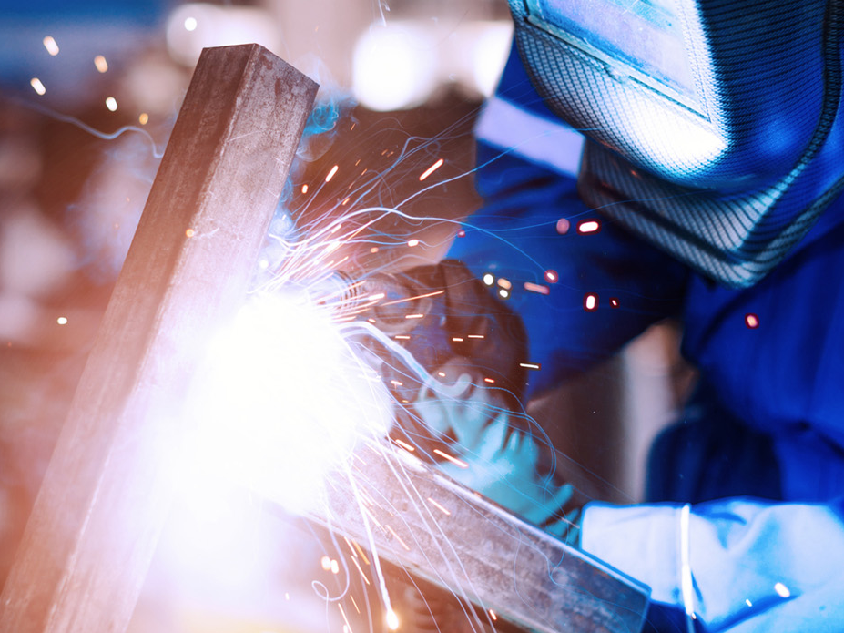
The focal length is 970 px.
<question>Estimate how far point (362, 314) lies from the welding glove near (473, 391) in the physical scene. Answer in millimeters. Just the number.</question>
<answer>92</answer>
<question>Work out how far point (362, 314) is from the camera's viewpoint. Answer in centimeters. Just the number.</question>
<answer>60.5</answer>
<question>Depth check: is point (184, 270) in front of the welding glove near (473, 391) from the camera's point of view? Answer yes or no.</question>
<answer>yes</answer>
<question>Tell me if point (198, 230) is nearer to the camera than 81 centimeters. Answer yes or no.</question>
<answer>yes</answer>
